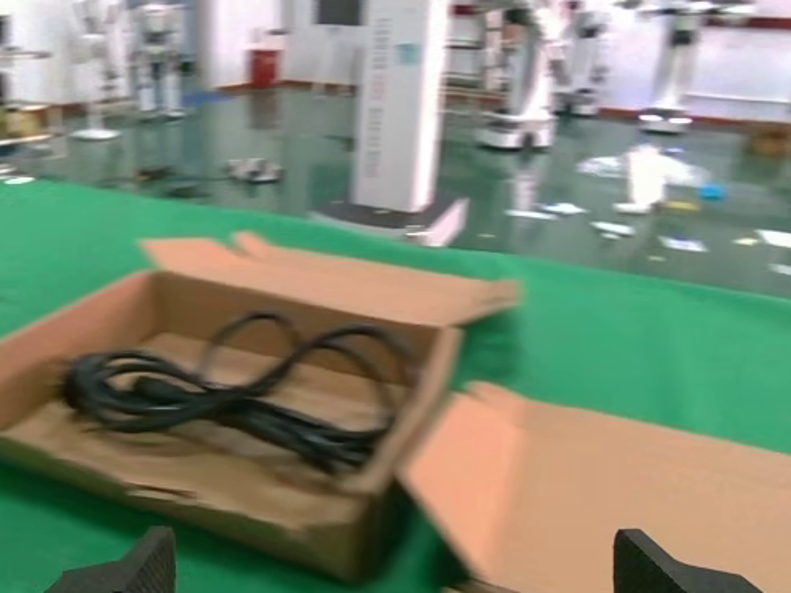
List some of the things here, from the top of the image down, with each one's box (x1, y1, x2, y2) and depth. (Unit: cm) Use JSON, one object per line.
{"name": "red bin", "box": [249, 50, 281, 88], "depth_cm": 689.6}
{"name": "white robot base", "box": [558, 90, 599, 117], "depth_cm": 639.3}
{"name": "white robot base", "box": [638, 107, 692, 136], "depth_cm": 612.5}
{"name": "white robot base", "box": [476, 115, 554, 152], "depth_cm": 516.6}
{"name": "white robot base", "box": [70, 128, 120, 142], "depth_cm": 515.7}
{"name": "white robot base", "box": [312, 193, 468, 248], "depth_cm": 259.6}
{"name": "white paper sheet", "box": [660, 237, 708, 253], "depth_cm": 320.4}
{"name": "black cable", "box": [62, 312, 417, 473], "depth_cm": 39.9}

